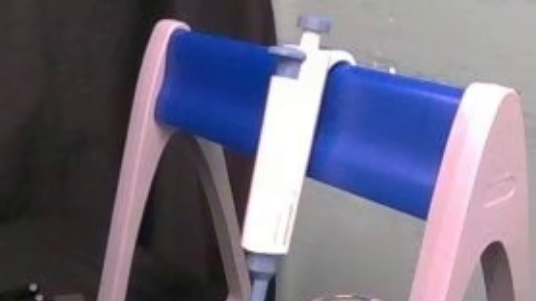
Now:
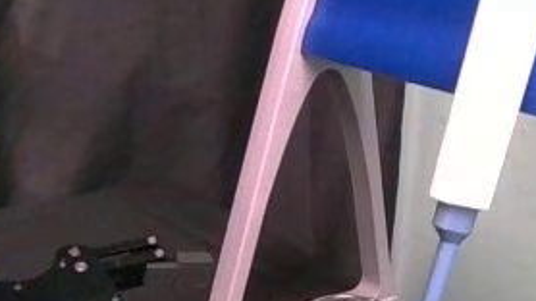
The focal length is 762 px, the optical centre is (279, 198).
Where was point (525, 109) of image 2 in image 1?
[311, 176]
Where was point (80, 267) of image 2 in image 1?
out of view
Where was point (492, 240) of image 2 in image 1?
[363, 243]
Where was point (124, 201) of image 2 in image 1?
[25, 232]
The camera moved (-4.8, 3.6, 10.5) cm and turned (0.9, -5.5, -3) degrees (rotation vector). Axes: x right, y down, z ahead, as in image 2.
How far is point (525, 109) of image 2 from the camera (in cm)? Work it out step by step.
Same point in image 1: (311, 176)
Lens distortion: small
Corrected for the turn = (311, 176) rotated by (-0.9, 5.5, 3) degrees = (386, 191)
Shift in x = 386 - 525 = -139 px
Pixels from centre = 386 - 279 = 107 px
Depth = (focal length × move right - pixels from centre × move ahead) / shift = (762 × (-4.8) - 107 × 10.5) / (-139) = (-3657.6 - 1123.5) / (-139) = -4781.1 / (-139) = 34.4 cm
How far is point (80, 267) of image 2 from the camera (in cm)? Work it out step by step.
Same point in image 1: out of view, so can't triangulate
Depth ≈ 35.5 cm
